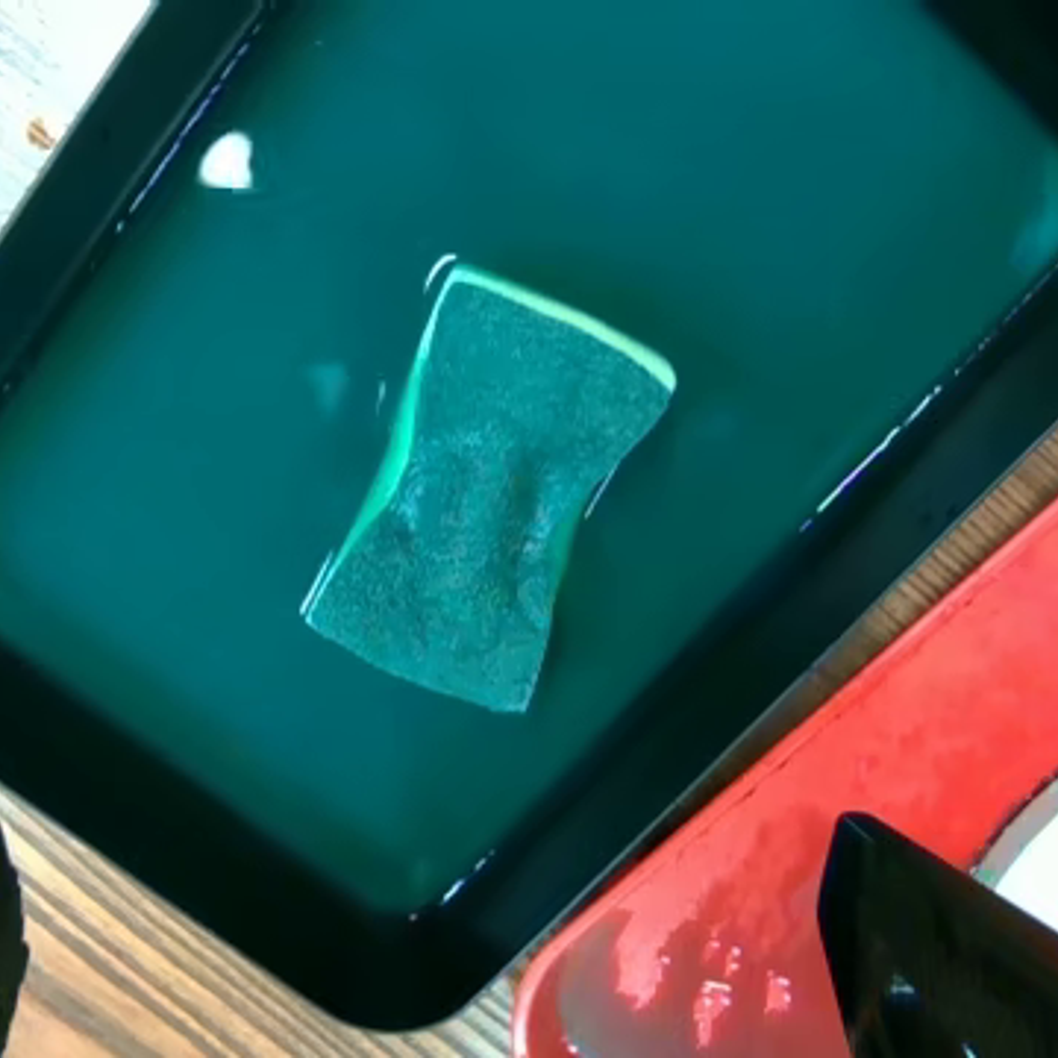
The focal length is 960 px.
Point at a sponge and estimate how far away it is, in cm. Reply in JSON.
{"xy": [489, 492], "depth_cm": 21.2}
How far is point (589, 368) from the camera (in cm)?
19.9
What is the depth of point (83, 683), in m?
0.250
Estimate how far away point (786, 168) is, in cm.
21.6
